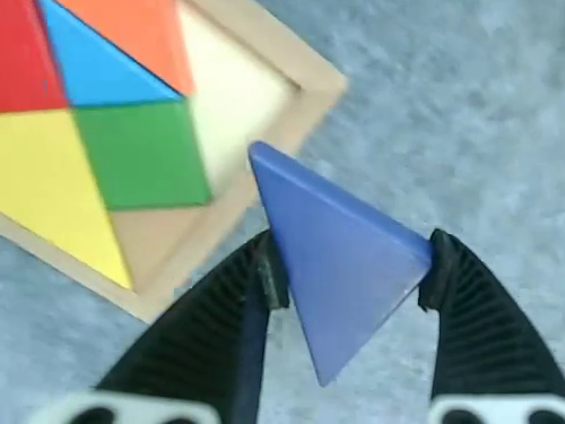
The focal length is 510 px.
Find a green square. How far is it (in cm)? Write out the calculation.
Location: (145, 157)
Edges: (89, 160), (199, 152)
Apparent size = sqrt((199 - 89)^2 + (160 - 152)^2) = 110 px
Physical size ≈ 3.5 cm
Distance from the camera = focal length * physical size / apparent size = 510 * 3.5 / 110 = 16.2 cm
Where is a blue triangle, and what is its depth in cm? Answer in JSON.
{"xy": [100, 74], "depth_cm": 15.4}
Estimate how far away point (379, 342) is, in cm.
20.7
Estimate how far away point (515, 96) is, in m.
0.166
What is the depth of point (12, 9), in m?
0.146
